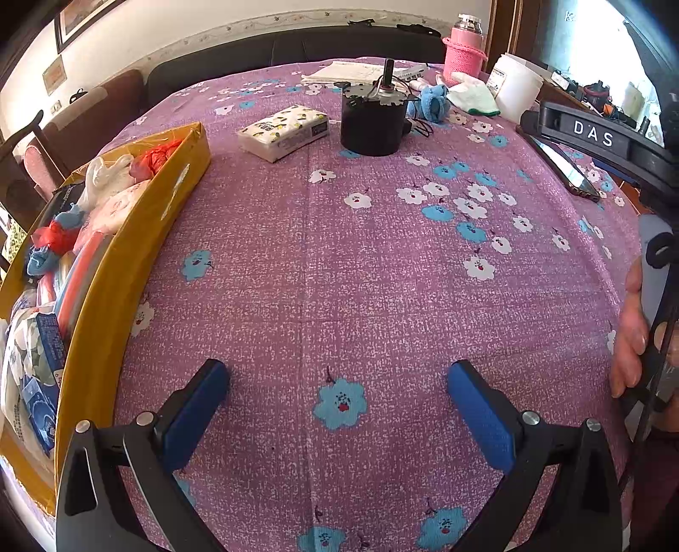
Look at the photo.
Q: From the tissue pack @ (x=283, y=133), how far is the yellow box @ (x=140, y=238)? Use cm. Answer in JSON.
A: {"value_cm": 14.3}
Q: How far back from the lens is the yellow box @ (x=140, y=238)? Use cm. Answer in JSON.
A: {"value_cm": 12.6}
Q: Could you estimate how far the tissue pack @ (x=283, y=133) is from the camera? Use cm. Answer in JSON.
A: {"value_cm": 19.3}
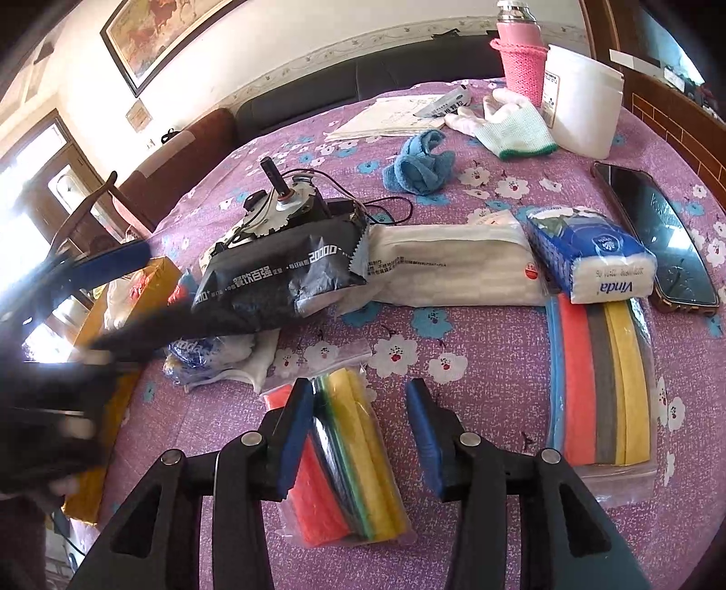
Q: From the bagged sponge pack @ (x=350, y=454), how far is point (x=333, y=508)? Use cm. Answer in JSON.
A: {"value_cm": 2.4}
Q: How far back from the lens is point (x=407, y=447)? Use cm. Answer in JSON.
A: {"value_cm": 11.3}
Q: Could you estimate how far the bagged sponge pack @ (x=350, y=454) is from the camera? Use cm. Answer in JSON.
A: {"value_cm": 10.3}
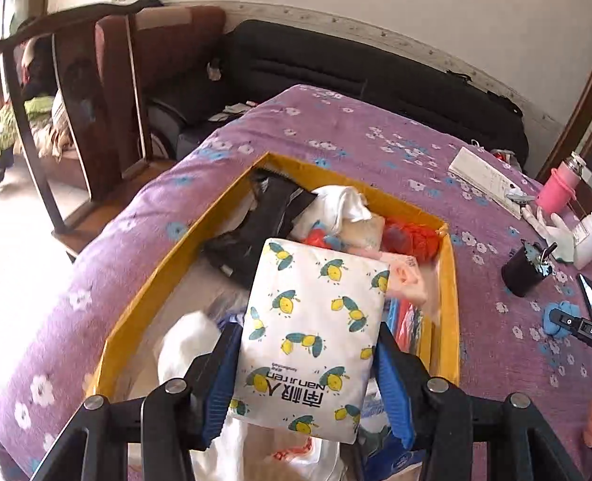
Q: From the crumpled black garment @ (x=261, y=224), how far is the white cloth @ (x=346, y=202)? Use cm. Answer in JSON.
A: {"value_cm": 9.0}
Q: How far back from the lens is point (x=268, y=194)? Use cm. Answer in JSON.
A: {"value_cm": 27.3}
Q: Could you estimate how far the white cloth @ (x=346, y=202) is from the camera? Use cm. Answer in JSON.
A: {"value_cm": 28.6}
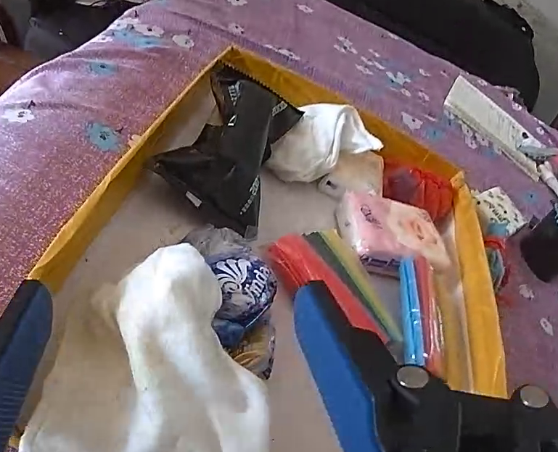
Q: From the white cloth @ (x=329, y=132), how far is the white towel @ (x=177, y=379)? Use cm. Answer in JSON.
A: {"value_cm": 21.8}
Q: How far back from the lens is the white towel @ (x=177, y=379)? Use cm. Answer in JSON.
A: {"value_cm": 14.3}
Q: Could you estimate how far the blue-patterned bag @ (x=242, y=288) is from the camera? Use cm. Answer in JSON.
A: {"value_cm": 19.3}
